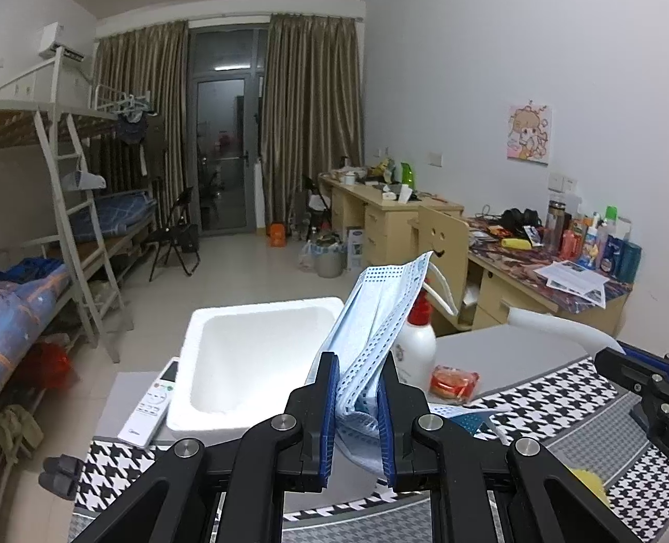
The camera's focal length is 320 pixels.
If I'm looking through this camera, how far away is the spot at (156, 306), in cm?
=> 216
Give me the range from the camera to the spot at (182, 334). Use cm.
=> 185
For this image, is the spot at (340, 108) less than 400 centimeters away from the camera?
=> yes
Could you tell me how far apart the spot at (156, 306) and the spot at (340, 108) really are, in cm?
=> 293
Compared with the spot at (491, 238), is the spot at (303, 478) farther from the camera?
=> no
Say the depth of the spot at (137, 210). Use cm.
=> 273
